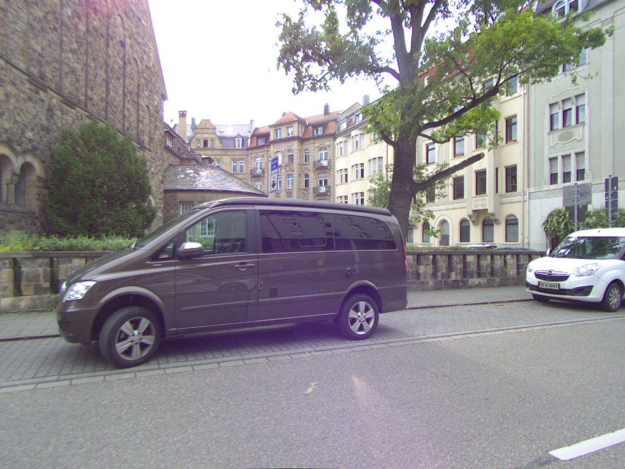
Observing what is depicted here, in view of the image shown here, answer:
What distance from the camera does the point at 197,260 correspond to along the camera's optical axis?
465 centimetres

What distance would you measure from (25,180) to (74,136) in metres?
2.18

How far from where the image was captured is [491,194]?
30.8 m

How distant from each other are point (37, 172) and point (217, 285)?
12164 millimetres

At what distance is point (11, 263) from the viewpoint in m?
7.00

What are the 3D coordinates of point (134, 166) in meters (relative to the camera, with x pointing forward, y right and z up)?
(14.44, -6.84, 2.51)

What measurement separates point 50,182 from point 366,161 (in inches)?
1458

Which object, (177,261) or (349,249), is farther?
(349,249)

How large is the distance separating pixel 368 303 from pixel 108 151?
39.9 ft

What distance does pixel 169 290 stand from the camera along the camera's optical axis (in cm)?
445

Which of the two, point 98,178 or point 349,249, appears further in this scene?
point 98,178

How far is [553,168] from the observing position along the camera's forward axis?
27.6m

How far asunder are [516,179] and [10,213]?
3079 centimetres

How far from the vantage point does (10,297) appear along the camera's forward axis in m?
6.88

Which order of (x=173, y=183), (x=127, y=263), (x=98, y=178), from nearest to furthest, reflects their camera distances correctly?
(x=127, y=263)
(x=98, y=178)
(x=173, y=183)

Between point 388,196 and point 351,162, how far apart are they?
33.0 metres

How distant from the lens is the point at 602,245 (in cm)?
1163

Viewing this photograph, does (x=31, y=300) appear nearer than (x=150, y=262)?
No

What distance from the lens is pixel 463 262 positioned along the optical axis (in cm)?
1211

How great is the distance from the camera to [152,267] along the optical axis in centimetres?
440

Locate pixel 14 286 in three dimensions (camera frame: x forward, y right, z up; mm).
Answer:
(7095, -5715, -960)

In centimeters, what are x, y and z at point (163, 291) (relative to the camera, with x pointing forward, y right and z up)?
(441, -174, -64)

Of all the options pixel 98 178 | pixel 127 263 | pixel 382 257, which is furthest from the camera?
pixel 98 178
